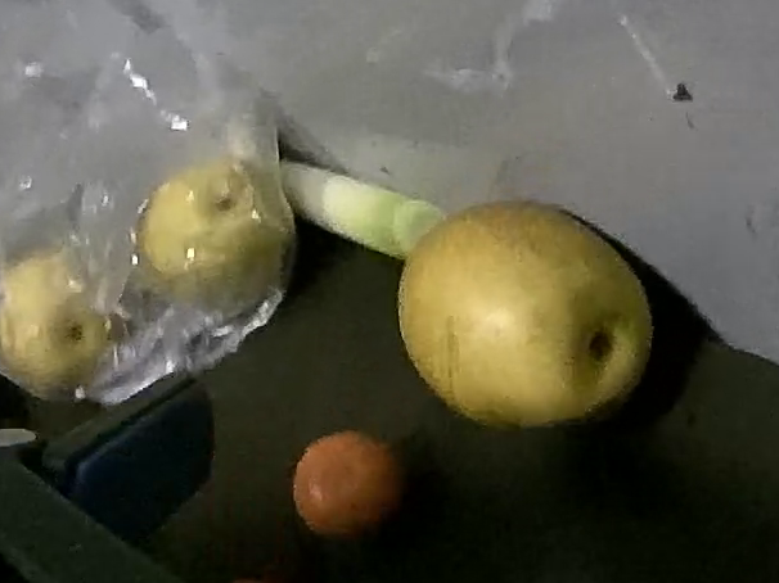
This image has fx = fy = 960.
How far should the jaws open to grab the tan speckled fruit at [527, 320], in inches? Number only.
2.2
Estimate the distance from the camera to the brown round fruit at [349, 477]. Measure in inches. Number only.
8.8
